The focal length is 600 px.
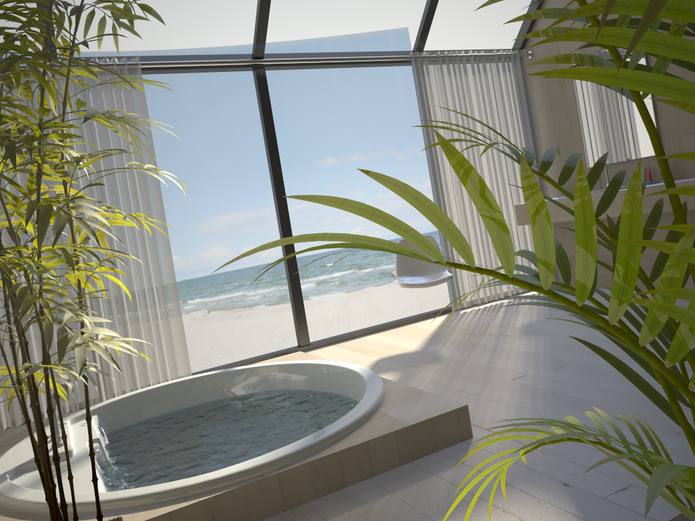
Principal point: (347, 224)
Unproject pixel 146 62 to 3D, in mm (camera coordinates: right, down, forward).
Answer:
(-1274, -1029, 3804)

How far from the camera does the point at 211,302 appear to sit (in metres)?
14.2

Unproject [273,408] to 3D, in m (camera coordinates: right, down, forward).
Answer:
(-0.36, 0.90, 2.96)

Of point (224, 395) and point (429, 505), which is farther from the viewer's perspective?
point (224, 395)

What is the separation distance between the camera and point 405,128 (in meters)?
15.4

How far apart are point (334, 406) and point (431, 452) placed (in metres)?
0.76

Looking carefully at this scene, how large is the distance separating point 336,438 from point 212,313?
12616mm

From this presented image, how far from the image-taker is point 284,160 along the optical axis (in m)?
14.9

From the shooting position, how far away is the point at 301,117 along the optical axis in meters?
15.0

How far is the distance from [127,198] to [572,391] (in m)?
2.72

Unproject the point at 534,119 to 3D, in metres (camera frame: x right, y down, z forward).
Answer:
(1.64, -0.92, 5.26)

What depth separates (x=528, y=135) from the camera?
5.24 meters

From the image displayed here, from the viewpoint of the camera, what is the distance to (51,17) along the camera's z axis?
1149mm

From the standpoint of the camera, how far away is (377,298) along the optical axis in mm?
15240

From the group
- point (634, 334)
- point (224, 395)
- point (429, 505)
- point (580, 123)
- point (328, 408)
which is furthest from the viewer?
point (580, 123)

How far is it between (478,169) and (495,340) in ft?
5.79

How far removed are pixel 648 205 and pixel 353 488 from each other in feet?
9.57

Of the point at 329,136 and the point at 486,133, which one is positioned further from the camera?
the point at 329,136

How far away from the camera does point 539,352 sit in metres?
3.25

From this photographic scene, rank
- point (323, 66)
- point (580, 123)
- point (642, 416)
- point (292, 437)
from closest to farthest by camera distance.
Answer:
point (642, 416), point (292, 437), point (323, 66), point (580, 123)

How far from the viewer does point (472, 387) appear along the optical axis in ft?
9.31

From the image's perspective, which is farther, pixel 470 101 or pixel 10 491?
pixel 470 101

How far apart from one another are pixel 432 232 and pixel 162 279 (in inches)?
480
